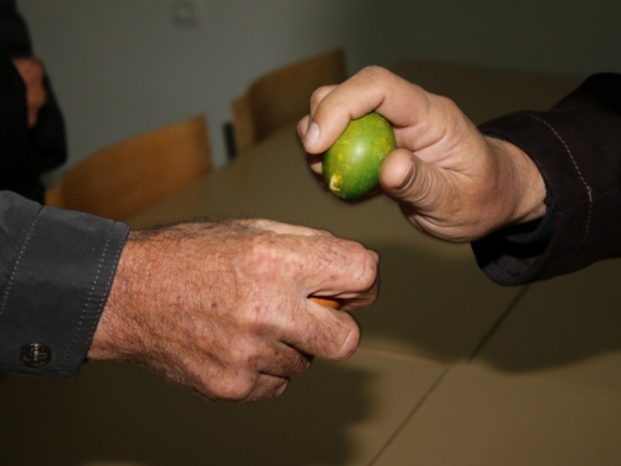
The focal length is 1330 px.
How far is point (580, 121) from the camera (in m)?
2.005
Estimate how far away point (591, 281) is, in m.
2.321
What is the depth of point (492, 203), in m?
1.885
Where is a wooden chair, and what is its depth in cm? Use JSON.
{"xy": [135, 172], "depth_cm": 285.2}
